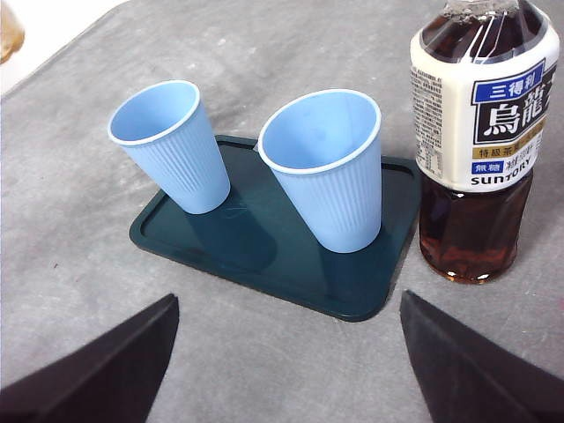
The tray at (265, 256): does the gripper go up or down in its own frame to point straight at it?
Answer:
down
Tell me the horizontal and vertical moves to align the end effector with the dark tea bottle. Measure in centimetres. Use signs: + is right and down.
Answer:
(8.7, -3.9)
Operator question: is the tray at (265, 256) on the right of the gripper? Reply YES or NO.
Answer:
NO
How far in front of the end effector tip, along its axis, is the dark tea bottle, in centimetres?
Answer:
7.9
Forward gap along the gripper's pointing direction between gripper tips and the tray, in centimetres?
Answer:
19.8
